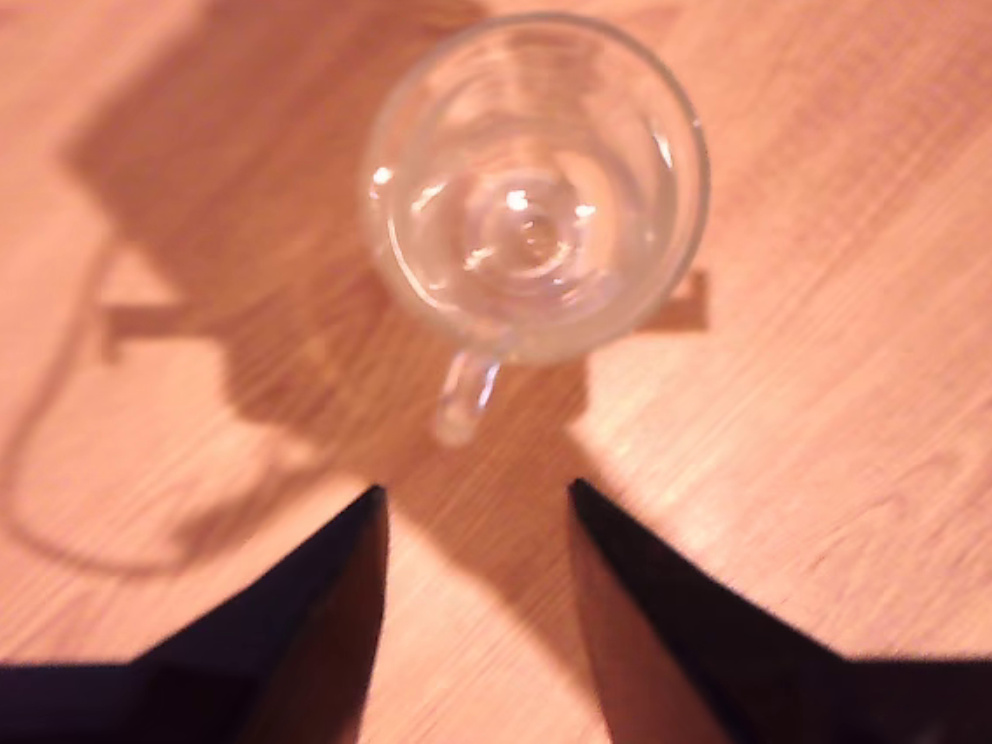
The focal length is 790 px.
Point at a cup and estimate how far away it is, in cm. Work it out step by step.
Position in the image: (535, 175)
Opposite edges: (389, 286), (679, 88)
Apparent span = √((679 - 389)² + (286 - 88)²) = 351 px
Actual span ≈ 11.2 cm
Distance from the camera = focal length × actual span / apparent span = 790 × 11.2 / 351 = 25.2 cm
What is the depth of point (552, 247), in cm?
25.5
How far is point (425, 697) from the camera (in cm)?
26.3
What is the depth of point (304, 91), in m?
0.260
